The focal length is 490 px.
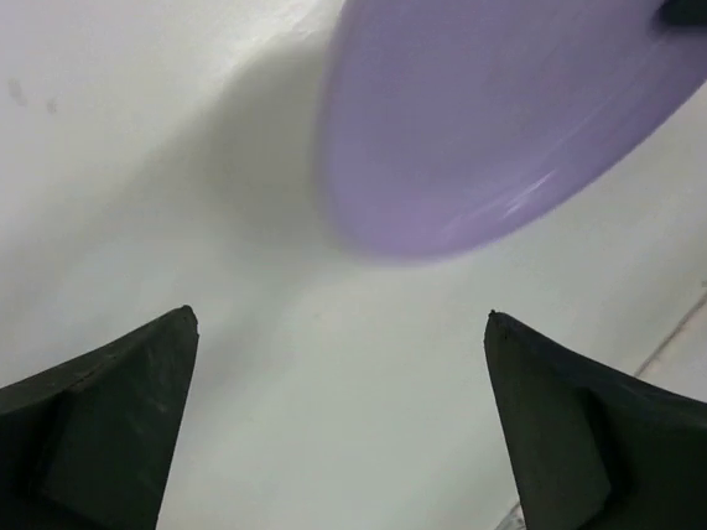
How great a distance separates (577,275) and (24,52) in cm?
39.6

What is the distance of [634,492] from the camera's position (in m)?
0.068

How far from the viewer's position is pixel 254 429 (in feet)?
1.098

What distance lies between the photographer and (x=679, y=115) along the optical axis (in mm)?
383

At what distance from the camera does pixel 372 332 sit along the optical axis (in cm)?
34.6

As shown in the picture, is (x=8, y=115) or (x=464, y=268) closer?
(x=8, y=115)

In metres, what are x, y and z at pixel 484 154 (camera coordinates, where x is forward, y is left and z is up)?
(0.235, -0.064, 0.054)

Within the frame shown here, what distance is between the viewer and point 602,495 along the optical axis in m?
0.077

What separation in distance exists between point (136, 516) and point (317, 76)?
25.6cm

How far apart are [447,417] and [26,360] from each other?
11.39 inches

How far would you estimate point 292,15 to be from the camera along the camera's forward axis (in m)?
0.285

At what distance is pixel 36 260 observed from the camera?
275 millimetres

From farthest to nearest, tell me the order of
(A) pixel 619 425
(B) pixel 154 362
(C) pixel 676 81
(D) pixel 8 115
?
(D) pixel 8 115
(C) pixel 676 81
(B) pixel 154 362
(A) pixel 619 425

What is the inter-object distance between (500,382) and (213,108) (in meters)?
0.230

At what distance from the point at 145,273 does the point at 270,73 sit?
0.461 feet

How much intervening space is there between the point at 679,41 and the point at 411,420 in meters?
0.290

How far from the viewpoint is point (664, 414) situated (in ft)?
0.224

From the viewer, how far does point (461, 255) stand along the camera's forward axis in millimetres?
352

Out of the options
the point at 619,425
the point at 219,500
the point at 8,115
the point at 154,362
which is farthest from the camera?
the point at 219,500

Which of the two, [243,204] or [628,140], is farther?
[243,204]

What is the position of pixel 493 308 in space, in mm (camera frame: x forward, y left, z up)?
(372, -108, -34)

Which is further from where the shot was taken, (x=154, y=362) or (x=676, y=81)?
(x=676, y=81)

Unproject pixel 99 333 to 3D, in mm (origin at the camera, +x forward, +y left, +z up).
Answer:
(292, 152, -41)
